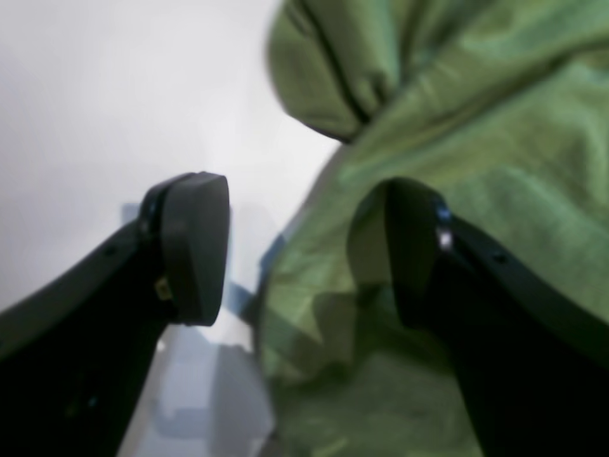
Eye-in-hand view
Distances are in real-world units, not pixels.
As the crow flies, the spot at x=273, y=125 to the spot at x=190, y=419 is 125 mm.
Looking at the spot at x=37, y=97 and the spot at x=190, y=419, the camera sits closer to the spot at x=37, y=97.
In camera coordinates, the spot at x=183, y=264 has a depth of 81 mm.
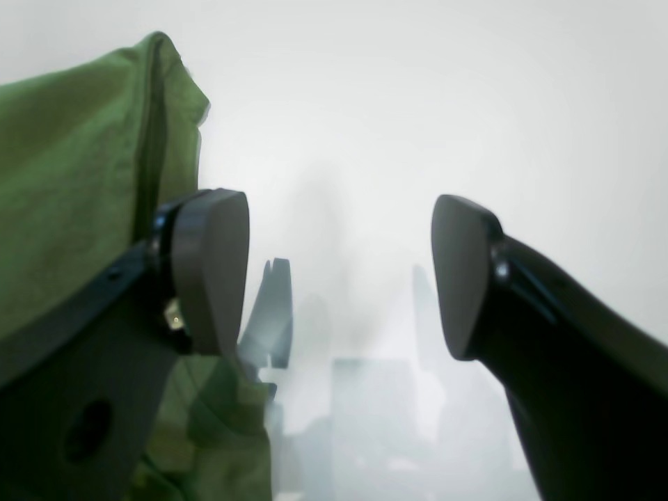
As the crow flies, the spot at x=300, y=214 to the spot at x=412, y=165 is 60 mm.
Looking at the spot at x=518, y=272 and the spot at x=275, y=37, the camera sits closer to the spot at x=518, y=272.
In camera coordinates, the spot at x=666, y=252 has a depth of 194 mm.
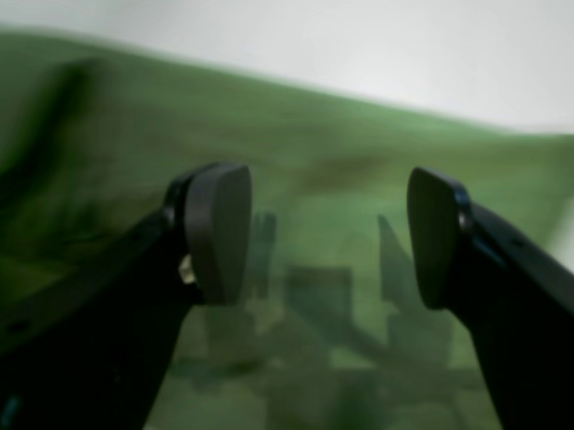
As the crow flies, the spot at x=487, y=73 to the spot at x=116, y=214 is 245 mm.
In camera coordinates, the spot at x=173, y=36 has a depth of 216 mm.
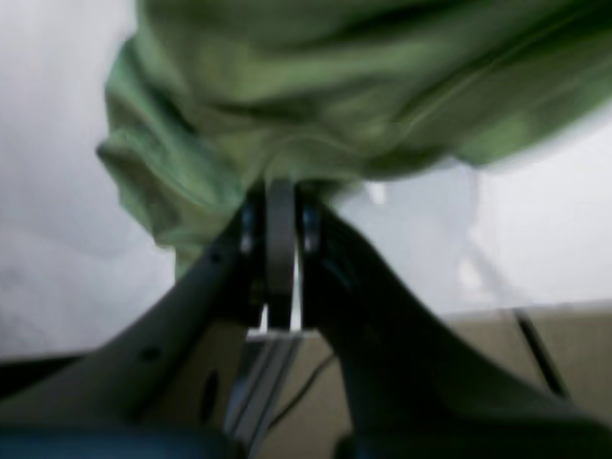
As the crow flies, the spot at x=509, y=387 to the spot at x=97, y=22 is 217 mm.
In camera coordinates, the spot at x=458, y=48 has a depth of 123 mm.
